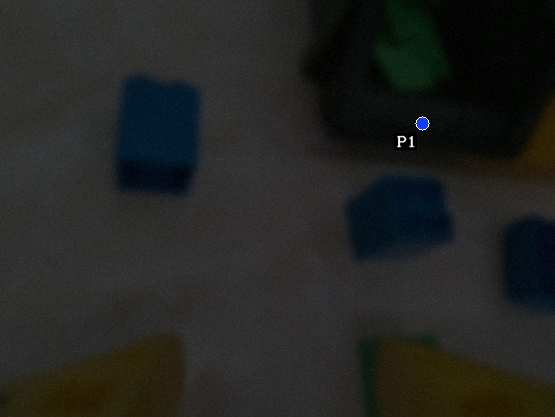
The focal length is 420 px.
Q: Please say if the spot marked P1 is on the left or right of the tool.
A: right
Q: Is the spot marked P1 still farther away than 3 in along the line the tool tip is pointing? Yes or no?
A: yes
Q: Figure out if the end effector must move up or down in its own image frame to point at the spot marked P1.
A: up
